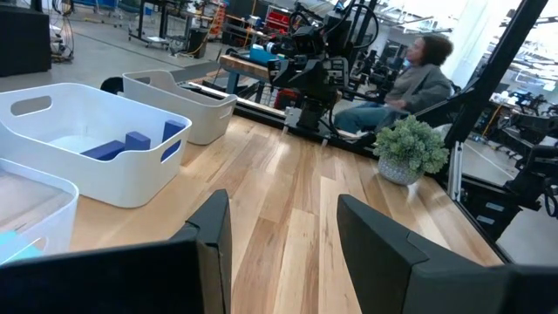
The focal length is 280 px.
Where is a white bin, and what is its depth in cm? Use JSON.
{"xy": [159, 92], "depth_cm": 50.2}
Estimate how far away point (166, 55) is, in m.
5.180
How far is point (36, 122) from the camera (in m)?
0.371
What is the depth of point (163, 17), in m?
4.862
